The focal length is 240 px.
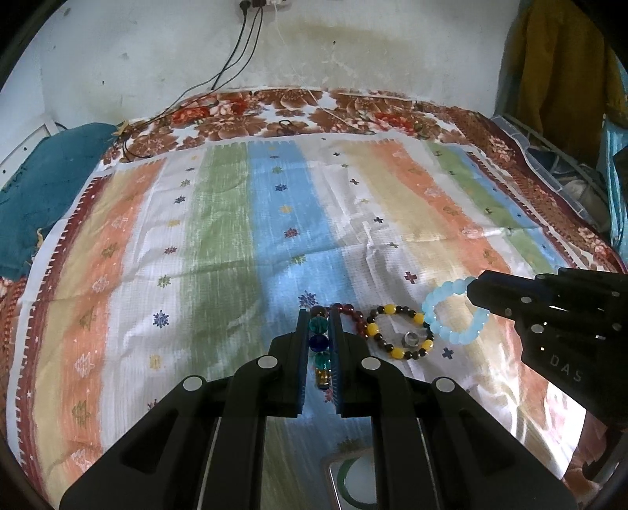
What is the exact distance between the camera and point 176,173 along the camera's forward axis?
44.4 centimetres

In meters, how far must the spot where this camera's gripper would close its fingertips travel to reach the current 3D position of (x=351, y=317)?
0.15

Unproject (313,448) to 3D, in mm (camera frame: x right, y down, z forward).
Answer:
(-5, 179, 176)

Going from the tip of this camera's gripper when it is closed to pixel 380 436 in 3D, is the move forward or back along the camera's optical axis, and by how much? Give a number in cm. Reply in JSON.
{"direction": "back", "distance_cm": 8.5}

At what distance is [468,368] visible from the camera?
9.00 inches

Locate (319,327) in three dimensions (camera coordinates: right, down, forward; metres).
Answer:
(0.001, 0.033, 0.113)

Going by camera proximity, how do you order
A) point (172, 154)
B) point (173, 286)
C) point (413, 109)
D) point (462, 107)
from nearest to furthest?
point (173, 286), point (172, 154), point (413, 109), point (462, 107)

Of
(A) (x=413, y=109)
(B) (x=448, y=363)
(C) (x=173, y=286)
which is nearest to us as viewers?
(B) (x=448, y=363)

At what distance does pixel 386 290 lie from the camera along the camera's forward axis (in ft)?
0.99

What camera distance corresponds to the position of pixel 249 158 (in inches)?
19.24

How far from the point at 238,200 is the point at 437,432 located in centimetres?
41.7

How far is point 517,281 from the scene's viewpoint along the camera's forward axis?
11.5 cm

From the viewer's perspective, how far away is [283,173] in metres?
0.46

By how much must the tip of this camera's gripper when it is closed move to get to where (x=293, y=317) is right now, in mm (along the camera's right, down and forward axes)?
(-28, 33, 142)

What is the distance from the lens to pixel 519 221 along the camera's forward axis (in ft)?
1.52

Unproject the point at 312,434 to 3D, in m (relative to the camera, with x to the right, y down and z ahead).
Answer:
(-0.005, 0.167, 0.186)

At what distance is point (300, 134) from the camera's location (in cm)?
60.1

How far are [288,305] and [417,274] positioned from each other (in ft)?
0.59

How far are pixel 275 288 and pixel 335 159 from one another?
35.0 cm

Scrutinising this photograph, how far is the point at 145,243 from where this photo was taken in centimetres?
31.6

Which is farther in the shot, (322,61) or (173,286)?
(322,61)

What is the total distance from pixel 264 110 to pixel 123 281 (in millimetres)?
665

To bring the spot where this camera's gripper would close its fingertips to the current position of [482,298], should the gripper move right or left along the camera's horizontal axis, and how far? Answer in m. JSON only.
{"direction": "right", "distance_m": 0.106}

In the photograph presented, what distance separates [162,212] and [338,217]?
312 mm

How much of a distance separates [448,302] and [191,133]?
0.75 meters

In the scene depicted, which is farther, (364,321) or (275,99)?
(275,99)

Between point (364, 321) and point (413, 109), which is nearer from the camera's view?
point (364, 321)
